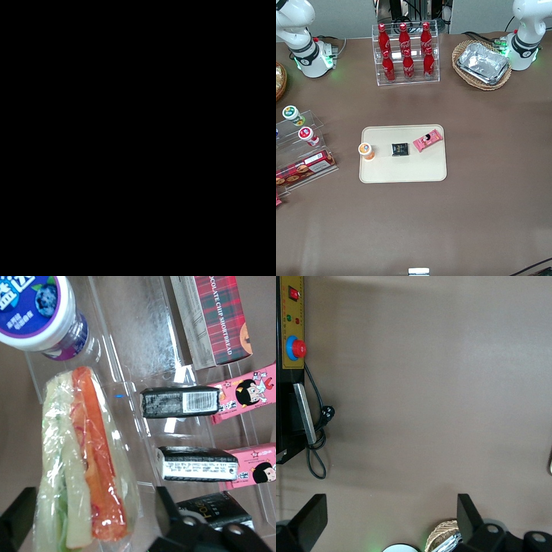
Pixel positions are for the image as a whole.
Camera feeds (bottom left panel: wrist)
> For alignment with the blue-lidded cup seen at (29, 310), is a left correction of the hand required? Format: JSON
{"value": true}
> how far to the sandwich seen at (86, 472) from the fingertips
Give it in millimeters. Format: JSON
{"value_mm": 27}
